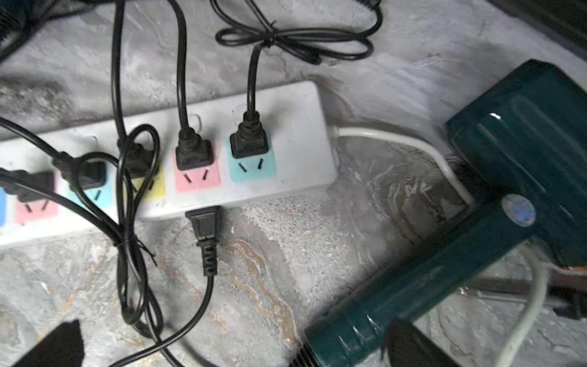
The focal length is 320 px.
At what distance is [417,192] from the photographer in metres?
0.275

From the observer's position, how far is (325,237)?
26.0 cm

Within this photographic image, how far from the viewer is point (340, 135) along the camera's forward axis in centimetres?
26.0

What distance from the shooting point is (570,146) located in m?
0.215

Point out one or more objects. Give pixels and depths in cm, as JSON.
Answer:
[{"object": "loose plug", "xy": [204, 227], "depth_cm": 22.9}, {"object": "small green dryer", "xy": [562, 168], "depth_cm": 21.6}]

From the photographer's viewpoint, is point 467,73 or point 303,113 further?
point 467,73

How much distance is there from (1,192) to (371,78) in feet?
1.033

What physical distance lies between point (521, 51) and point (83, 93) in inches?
15.37

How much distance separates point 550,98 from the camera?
0.221m

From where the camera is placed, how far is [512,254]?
0.899 ft

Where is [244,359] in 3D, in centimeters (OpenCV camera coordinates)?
(-3.7, 12.0, 23.9)

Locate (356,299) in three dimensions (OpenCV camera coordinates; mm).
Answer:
(40, 72, 229)

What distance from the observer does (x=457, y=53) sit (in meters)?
0.301

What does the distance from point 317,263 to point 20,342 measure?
0.781 ft

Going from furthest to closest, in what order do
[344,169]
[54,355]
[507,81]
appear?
[344,169] → [507,81] → [54,355]

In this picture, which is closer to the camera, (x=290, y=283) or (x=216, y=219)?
(x=216, y=219)

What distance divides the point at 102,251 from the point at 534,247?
1.038 feet

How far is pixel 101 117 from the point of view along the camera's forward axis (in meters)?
0.256
